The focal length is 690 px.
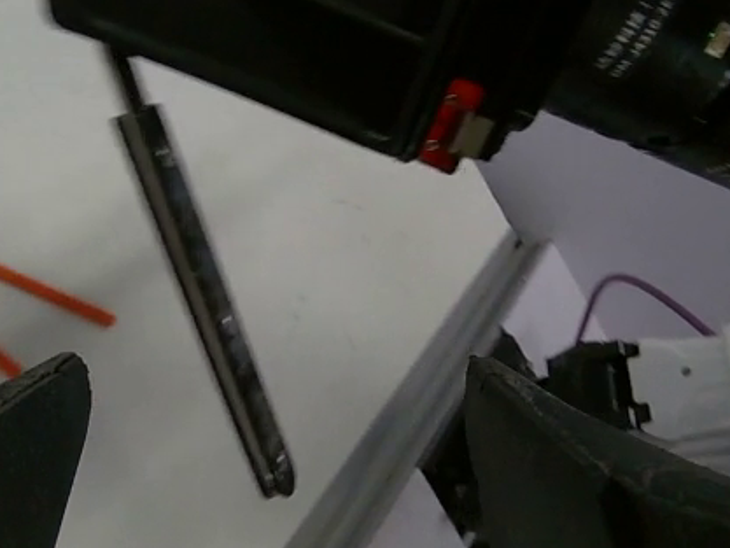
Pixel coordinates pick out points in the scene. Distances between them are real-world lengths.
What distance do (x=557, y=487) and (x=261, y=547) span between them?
346mm

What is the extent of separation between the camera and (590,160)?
2.481 ft

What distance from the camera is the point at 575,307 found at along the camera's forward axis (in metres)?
0.82

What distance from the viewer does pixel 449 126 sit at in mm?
151

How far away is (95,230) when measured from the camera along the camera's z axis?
1.247 ft

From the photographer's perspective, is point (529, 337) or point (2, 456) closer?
point (2, 456)

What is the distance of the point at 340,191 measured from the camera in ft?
1.84

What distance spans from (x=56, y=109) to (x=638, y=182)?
590 millimetres

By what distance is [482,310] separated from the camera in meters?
0.67

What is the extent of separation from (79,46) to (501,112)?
0.35 metres

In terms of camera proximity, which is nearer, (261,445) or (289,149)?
(261,445)

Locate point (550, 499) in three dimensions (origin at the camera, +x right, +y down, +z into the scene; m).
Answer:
(0.026, 0.032, 0.099)

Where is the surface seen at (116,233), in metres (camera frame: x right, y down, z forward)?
(-0.145, -0.024, 0.390)

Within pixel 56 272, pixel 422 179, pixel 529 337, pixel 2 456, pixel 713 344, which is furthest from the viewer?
pixel 529 337

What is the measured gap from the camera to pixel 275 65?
0.15 meters

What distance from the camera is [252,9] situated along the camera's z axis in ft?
0.47

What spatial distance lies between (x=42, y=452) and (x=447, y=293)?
1.751 feet

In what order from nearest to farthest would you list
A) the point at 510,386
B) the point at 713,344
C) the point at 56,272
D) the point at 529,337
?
the point at 510,386 → the point at 56,272 → the point at 713,344 → the point at 529,337

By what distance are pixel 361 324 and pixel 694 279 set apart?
43.8 centimetres

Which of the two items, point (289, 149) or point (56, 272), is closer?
point (56, 272)

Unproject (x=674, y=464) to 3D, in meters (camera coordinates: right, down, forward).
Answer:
(0.039, 0.024, 0.090)

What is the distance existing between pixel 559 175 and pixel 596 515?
728 millimetres

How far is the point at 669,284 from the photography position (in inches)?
31.27
